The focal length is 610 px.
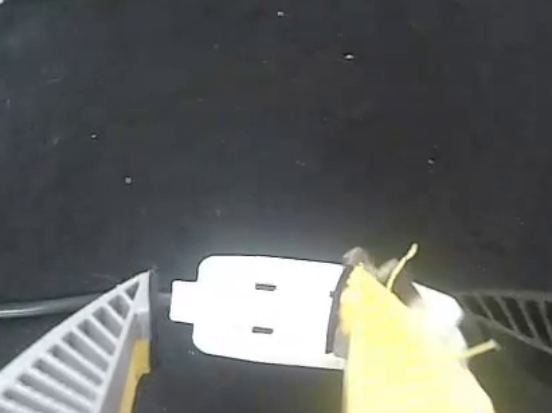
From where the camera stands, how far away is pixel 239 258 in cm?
17.9

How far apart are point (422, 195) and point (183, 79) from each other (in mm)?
92

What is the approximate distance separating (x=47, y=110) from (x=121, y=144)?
0.083 feet

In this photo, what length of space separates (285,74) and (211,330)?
3.69 inches

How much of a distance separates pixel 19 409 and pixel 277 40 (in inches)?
6.35

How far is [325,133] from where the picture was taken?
0.213 meters

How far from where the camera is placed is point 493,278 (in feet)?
0.719

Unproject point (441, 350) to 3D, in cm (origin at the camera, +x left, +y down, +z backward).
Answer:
(-2.6, 2.3, -10.0)

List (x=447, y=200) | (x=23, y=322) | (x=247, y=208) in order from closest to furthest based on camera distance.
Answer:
(x=23, y=322), (x=247, y=208), (x=447, y=200)

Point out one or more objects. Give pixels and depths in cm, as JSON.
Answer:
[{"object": "white outlet socket", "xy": [255, 313], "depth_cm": 17.3}]

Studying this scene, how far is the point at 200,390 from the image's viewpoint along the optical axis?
183 millimetres

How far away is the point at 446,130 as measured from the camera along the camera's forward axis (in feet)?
0.744

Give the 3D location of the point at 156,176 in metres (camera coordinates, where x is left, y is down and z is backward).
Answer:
(0.038, -0.010, -0.192)

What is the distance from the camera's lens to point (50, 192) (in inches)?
7.16

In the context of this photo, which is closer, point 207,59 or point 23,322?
point 23,322

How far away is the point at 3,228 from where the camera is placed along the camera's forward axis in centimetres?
17.6

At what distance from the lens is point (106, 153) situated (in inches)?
7.46
